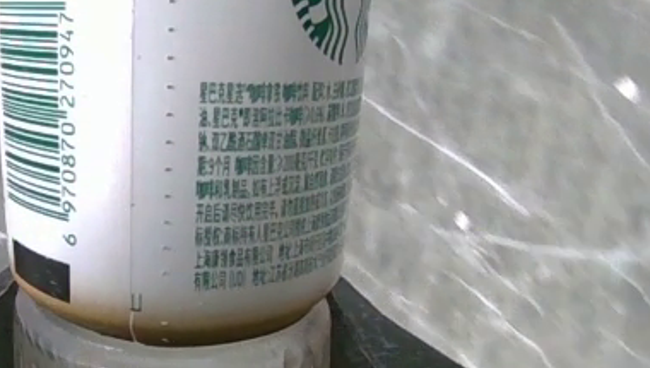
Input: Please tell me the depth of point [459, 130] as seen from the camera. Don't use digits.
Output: Forty-two centimetres.
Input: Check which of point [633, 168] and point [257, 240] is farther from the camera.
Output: Point [633, 168].
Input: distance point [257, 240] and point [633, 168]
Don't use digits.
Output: Thirty-five centimetres.
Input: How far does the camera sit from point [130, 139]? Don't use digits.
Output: Eight centimetres.
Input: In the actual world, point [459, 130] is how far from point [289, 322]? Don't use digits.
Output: Thirty-three centimetres.
